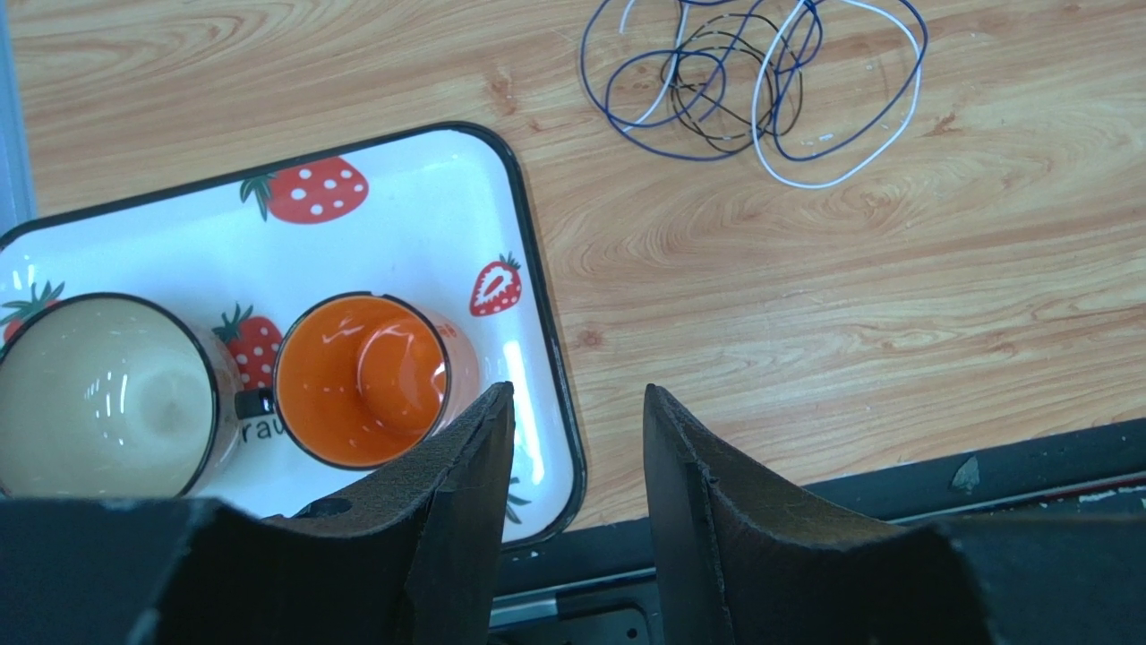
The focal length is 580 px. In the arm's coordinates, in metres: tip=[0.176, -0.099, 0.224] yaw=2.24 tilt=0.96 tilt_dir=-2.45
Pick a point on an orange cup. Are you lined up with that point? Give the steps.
Orange cup: pixel (376, 364)
Spot straight below the gripper: (594, 386)
Offset right in the image ≈ -0.136 m
Offset up in the image ≈ 0.013 m
Image right, in the arm's axes = (cos(yaw), sin(yaw)) = (cos(2.24), sin(2.24)) = (-0.620, 0.784)
Image up, in the arm's axes = (-sin(yaw), cos(yaw)) = (-0.784, -0.620)
Move = offset right × image right + offset up × image up = -0.136 × (-0.620, 0.784) + 0.013 × (-0.784, -0.620) = (0.074, -0.115) m
Target = tip + move = (0.176, -0.099) + (0.074, -0.115) = (0.250, -0.214) m
Distance to move = √(0.074² + (-0.115)²) = 0.137 m
Lined up (within 0.02 m)? 0.137 ≥ 0.02, so no
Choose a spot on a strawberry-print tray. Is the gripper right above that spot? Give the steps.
Strawberry-print tray: pixel (391, 213)
Spot straight below the gripper: (594, 386)
Offset right in the image ≈ -0.132 m
Offset up in the image ≈ 0.109 m
Image right, in the arm's axes = (cos(yaw), sin(yaw)) = (cos(2.24), sin(2.24)) = (-0.620, 0.784)
Image up, in the arm's axes = (-sin(yaw), cos(yaw)) = (-0.784, -0.620)
Move = offset right × image right + offset up × image up = -0.132 × (-0.620, 0.784) + 0.109 × (-0.784, -0.620) = (-0.004, -0.171) m
Target = tip + move = (0.176, -0.099) + (-0.004, -0.171) = (0.172, -0.270) m
Distance to move = √((-0.004)² + (-0.171)²) = 0.171 m
Lined up (within 0.02 m)? 0.171 ≥ 0.02, so no
